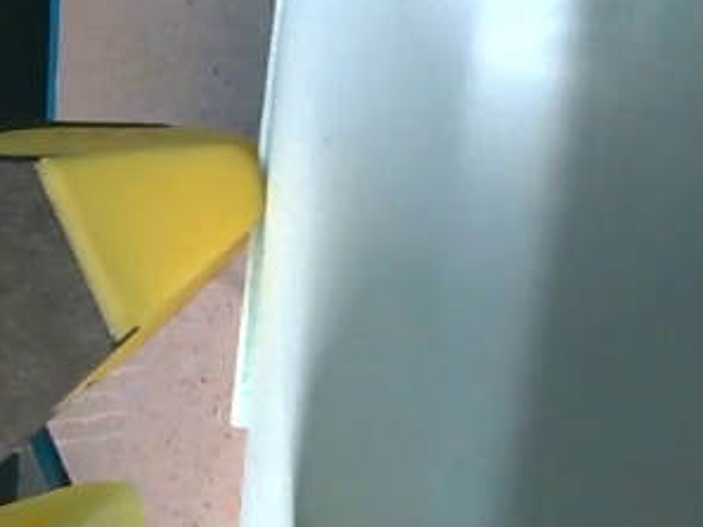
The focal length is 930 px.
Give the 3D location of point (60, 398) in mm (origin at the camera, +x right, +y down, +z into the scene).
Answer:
(-52, 24, 178)

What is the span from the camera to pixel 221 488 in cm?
33.3

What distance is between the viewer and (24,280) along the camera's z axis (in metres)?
0.173

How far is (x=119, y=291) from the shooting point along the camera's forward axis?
0.562 feet

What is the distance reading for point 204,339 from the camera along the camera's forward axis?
346 mm

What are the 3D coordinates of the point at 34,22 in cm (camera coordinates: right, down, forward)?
(-22.2, -17.1, 67.3)

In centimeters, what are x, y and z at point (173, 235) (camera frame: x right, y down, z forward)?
(-3.2, -0.6, 17.5)

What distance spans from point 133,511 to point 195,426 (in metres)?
0.267

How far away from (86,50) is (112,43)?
6.6 cm

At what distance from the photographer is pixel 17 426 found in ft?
0.595

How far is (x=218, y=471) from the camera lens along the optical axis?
336mm

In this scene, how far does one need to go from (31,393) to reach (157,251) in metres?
0.035

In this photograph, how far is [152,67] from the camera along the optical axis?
40.1cm

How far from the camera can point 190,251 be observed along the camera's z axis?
177 mm

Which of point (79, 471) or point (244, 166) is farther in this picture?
point (79, 471)

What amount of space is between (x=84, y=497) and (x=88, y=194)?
87 millimetres

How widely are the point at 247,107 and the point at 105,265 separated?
14.1 cm

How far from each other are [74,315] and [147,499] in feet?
0.879

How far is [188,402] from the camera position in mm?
365
